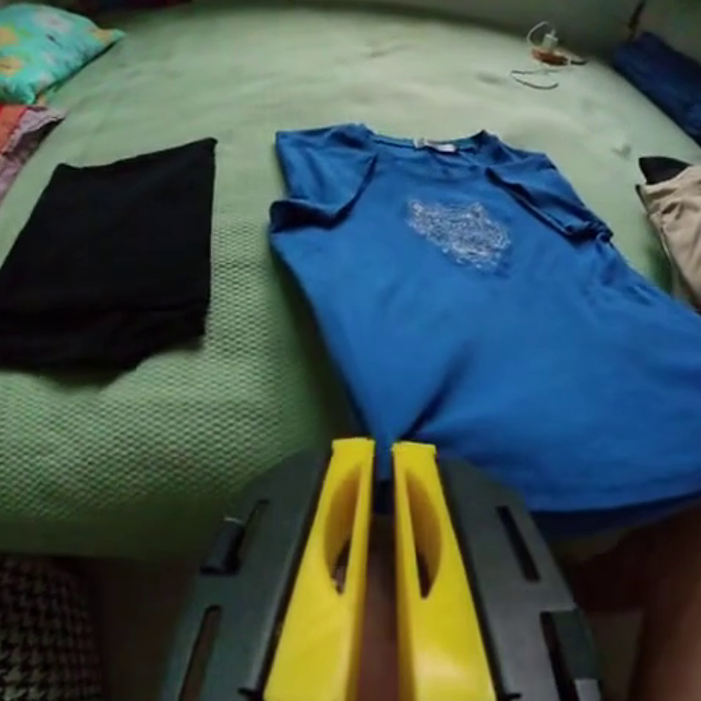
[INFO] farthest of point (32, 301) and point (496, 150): point (496, 150)
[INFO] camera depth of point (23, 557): 63cm
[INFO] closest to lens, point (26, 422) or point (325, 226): point (26, 422)
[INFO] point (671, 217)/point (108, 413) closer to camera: point (108, 413)
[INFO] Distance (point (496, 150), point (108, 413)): 93cm
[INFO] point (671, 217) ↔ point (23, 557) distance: 144cm
